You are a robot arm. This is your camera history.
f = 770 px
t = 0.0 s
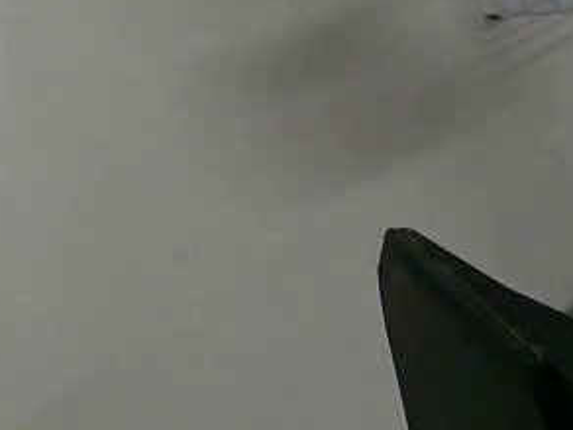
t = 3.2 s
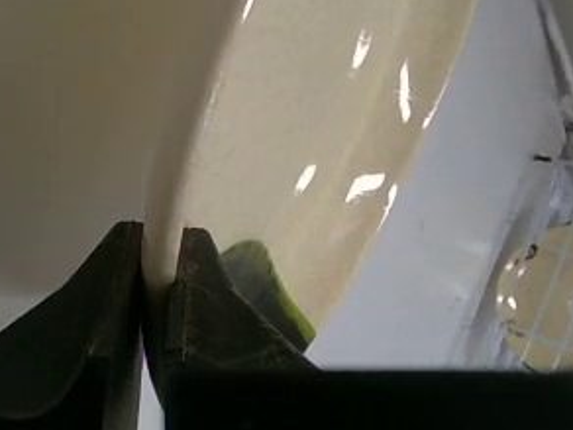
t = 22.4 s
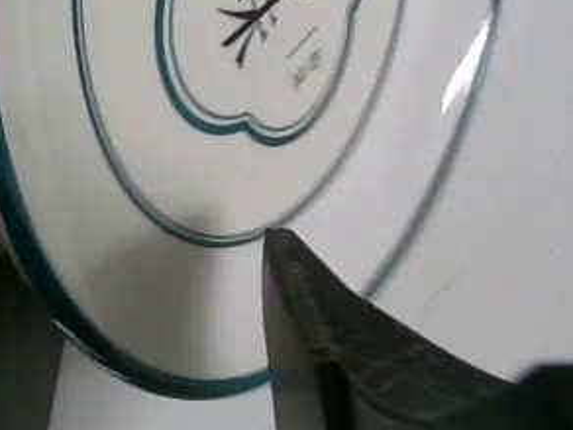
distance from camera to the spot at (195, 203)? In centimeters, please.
About 16.1 cm
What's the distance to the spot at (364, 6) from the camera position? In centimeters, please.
About 19.7 cm
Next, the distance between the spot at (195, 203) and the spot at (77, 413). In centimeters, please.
About 5.3 cm
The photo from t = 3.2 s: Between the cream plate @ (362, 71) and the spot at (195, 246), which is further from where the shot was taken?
The cream plate @ (362, 71)
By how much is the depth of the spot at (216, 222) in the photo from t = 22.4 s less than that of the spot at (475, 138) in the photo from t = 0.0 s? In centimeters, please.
50.8 cm
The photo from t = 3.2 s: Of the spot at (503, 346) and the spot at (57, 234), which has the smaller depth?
The spot at (57, 234)
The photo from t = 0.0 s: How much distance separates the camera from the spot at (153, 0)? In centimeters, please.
About 47.2 cm
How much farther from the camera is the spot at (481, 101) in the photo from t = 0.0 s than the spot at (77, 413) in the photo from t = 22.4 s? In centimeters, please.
52.0 cm
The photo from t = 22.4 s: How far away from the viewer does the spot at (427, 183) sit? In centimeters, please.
About 26.1 cm
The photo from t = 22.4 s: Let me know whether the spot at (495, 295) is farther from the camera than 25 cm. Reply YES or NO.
YES
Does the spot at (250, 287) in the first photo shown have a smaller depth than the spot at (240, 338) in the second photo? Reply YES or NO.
NO
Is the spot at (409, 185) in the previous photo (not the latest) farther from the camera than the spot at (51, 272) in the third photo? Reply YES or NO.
YES
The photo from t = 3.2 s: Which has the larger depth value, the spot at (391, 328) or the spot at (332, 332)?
The spot at (391, 328)
